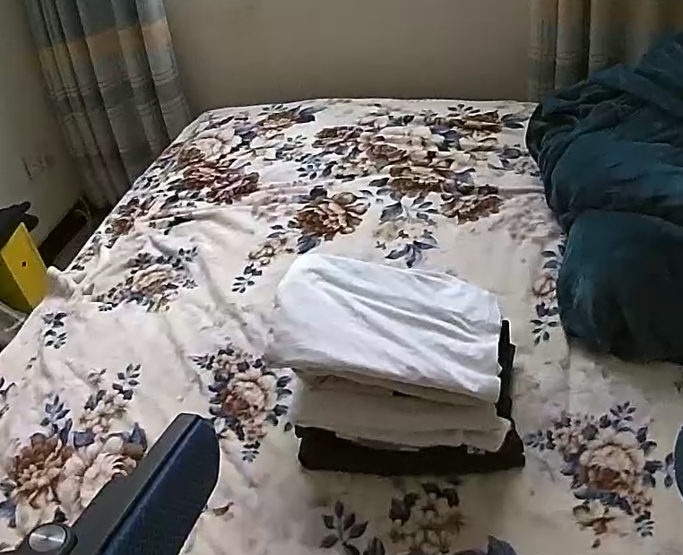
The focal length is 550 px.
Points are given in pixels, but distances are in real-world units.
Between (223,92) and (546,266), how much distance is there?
6.934 ft

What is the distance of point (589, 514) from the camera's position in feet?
2.35

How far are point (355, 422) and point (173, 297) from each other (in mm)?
650

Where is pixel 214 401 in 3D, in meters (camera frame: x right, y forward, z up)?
(-0.246, 1.018, -0.233)

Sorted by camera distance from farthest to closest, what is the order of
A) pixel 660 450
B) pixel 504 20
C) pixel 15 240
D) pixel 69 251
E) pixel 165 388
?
pixel 69 251 > pixel 15 240 > pixel 504 20 > pixel 165 388 > pixel 660 450

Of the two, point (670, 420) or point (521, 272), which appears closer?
point (670, 420)

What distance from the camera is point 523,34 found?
2.04 metres

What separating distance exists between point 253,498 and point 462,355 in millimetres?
412

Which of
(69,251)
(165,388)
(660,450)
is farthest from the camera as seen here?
(69,251)

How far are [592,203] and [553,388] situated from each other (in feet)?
1.26

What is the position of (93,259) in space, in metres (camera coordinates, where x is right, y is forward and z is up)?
(-0.715, 1.471, 0.043)

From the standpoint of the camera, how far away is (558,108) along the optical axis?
1.43 metres

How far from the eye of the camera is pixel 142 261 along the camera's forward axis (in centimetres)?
141.0

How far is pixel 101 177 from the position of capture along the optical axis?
329.7cm

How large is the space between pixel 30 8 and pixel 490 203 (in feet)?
9.71

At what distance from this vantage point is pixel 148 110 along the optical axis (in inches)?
112.13

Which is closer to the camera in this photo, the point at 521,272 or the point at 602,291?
the point at 602,291

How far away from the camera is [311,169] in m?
1.61

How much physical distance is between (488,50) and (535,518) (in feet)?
6.44

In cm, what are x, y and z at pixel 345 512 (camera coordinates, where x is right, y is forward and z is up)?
(-0.5, 80.4, -36.2)

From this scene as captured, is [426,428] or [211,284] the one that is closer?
[426,428]

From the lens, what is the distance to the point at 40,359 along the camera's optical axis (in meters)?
1.19

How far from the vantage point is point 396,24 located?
2.19 m
